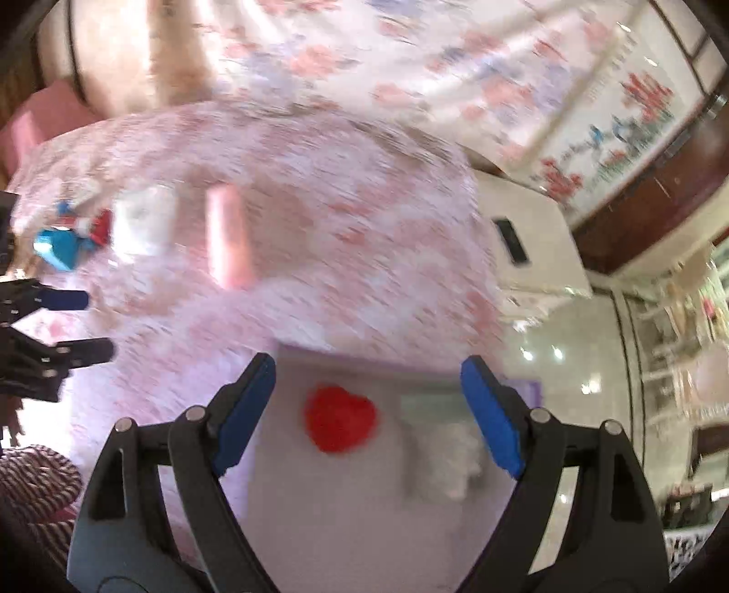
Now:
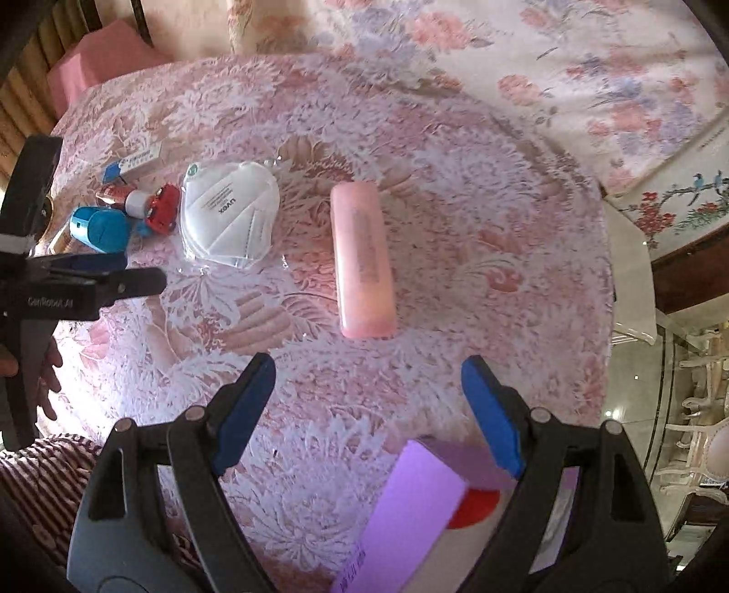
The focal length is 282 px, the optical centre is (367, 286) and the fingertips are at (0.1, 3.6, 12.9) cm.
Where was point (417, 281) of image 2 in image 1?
[275, 246]
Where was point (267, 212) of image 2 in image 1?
[171, 216]
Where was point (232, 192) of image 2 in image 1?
[147, 206]
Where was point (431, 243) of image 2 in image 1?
[288, 218]
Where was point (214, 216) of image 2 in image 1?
[135, 223]
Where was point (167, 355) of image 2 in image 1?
[103, 328]
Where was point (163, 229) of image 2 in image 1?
[101, 240]
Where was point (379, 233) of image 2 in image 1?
[239, 213]
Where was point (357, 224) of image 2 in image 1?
[225, 210]
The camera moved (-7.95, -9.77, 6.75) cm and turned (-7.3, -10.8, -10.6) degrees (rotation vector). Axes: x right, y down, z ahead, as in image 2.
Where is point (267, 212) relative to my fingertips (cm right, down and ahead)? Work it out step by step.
In image 1: (171, 216)
Lens distortion: too large to triangulate
Depth ≈ 22.9 cm
Right of the camera ≈ -8.7 cm
Down from the camera ≈ -6.4 cm
From the fingertips = (right, down, depth) - fingertips = (-8.7, -6.4, 22.9) - (0.1, 3.6, 12.9) = (-8.8, -10.0, 10.0) cm
Is that point where the fingertips would close? no
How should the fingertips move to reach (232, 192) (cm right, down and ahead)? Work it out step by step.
In image 1: (147, 206)
Lens distortion: too large to triangulate
Depth ≈ 22.7 cm
Right of the camera ≈ -12.4 cm
Down from the camera ≈ -8.6 cm
From the fingertips = (right, down, depth) - fingertips = (-12.4, -8.6, 22.7) - (0.1, 3.6, 12.9) = (-12.5, -12.2, 9.8) cm
Is that point where the fingertips would close? no
